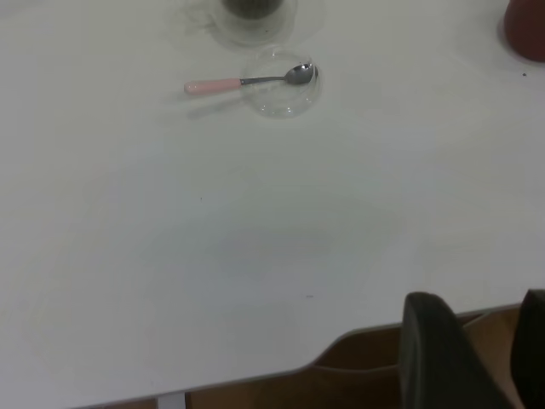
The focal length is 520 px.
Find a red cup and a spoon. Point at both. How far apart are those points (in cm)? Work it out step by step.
Red cup: pixel (524, 14), depth ≈ 54.3 cm
Spoon: pixel (300, 76), depth ≈ 57.7 cm
Gap across the image ≈ 23.6 cm
Depth gap = 57.7 - 54.3 = 3.4 cm
Distance = sqrt(gap across the image^2 + depth gap^2) = sqrt(23.6^2 + 3.4^2) = 23.8 cm
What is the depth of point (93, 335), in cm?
47.0
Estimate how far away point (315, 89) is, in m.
0.573
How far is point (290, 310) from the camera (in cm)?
47.2
